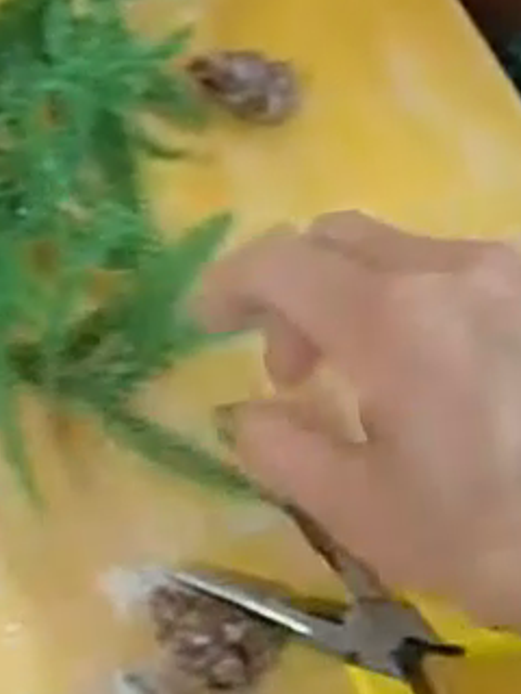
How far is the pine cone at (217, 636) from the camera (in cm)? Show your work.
Opposite edges: (147, 602), (278, 656)
Real size ≈ 3.7 cm
Apparent size = sqrt((278 - 147)^2 + (656 - 602)^2) = 142 px
Focal length ≈ 1380 px
Depth = focal length * real size / apparent size = 1380 * 3.7 / 142 = 36.0 cm
